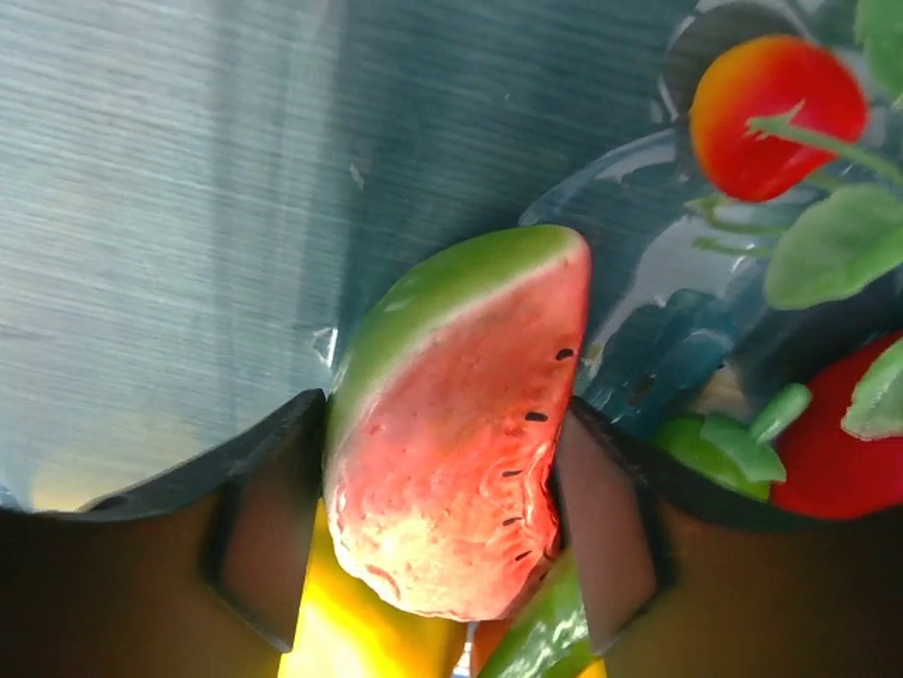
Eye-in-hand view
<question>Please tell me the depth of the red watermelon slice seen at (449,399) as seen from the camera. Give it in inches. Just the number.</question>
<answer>4.6</answer>
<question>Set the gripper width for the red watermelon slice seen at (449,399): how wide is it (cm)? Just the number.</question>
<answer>5.3</answer>
